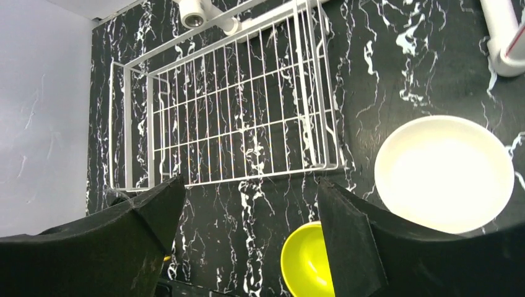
Q1. how much further forward from the gripper tips to the bowl at column 443, row 169
A1. ~8.2 cm

Q2. find the forward offset of the rack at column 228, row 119 from the fingertips along the approach axis
A2. ~31.5 cm

Q3. What direction, left or right, puts the gripper in line with the bowl at column 443, row 169?
A3. right

Q4. Would you say the rack is left or right of the gripper?
A4. left

